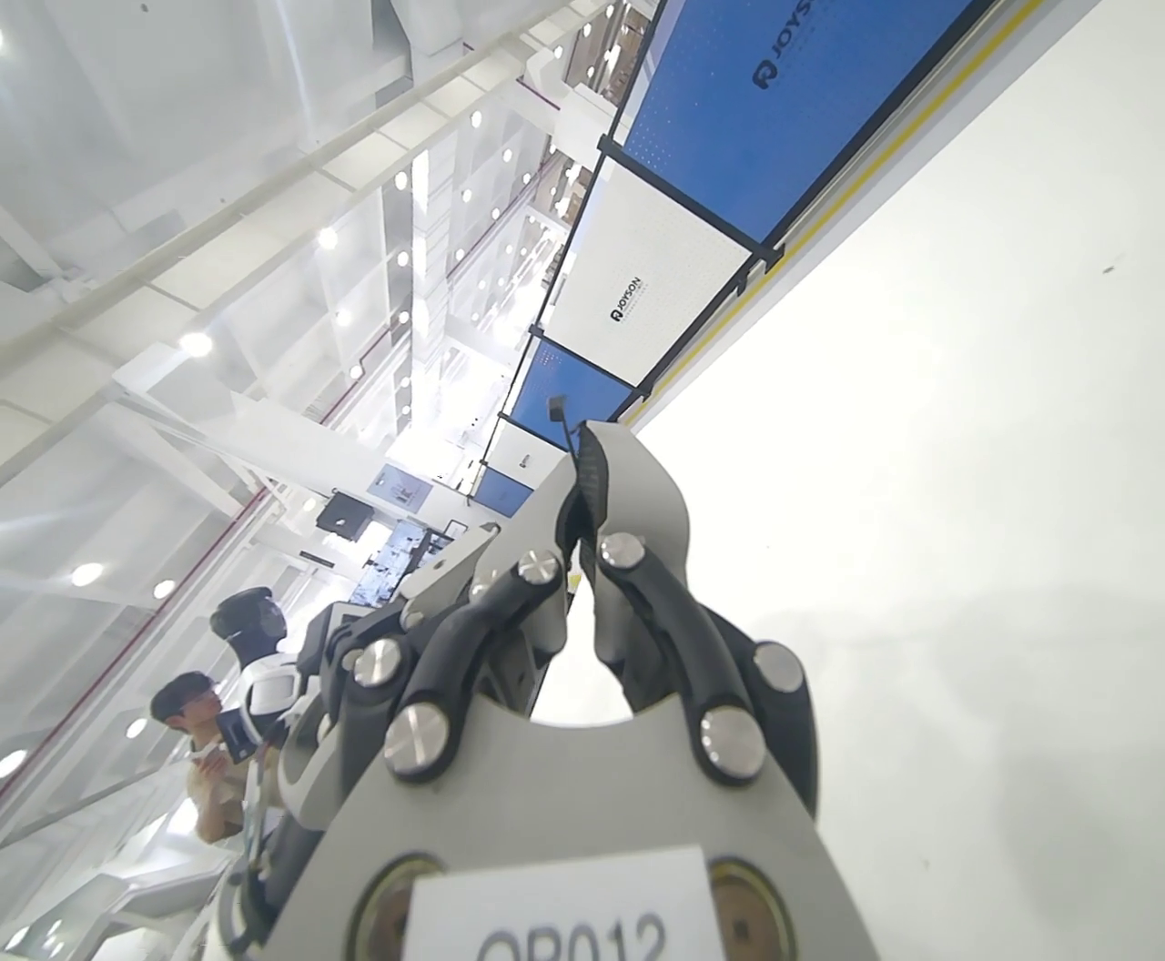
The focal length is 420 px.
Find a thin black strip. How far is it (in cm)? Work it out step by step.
Pixel: (608, 145)
Edges: (599, 141), (763, 256)
Span in pixels = sqrt((763 - 599)^2 + (256 - 141)^2) = 200 px
True span: about 104.1 cm
Distance = focal length * true span / span in pixels = 420 * 104.1 / 200 = 218.6 cm
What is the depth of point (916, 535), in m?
0.194
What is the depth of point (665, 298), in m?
2.671
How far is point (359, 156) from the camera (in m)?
5.090
